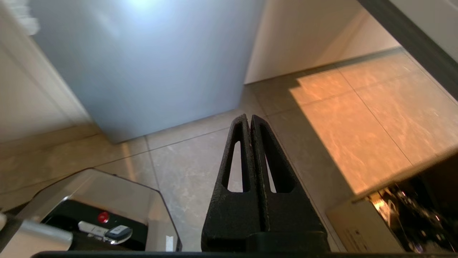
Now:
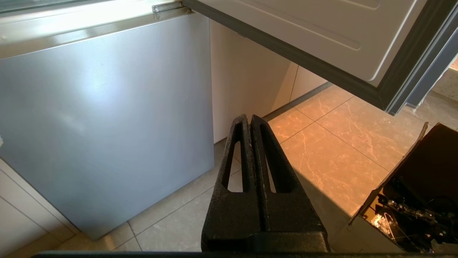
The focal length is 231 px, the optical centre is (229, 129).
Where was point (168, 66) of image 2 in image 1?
out of view
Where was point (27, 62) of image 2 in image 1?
out of view
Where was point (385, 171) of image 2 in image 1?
[408, 162]
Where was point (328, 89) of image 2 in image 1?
[383, 59]
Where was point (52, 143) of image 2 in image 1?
[85, 43]
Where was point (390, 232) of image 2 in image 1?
[387, 219]
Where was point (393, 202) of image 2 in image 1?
[403, 194]
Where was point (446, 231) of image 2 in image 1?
[445, 237]
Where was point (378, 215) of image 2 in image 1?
[382, 200]
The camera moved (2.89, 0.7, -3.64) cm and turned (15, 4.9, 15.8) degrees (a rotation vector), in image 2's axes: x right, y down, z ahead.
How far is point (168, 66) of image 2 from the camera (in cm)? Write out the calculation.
In image 1: out of view, so can't triangulate
Depth by eye: about 69.0 cm
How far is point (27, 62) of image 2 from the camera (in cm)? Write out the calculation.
In image 1: out of view, so can't triangulate
Depth by eye: about 47.8 cm
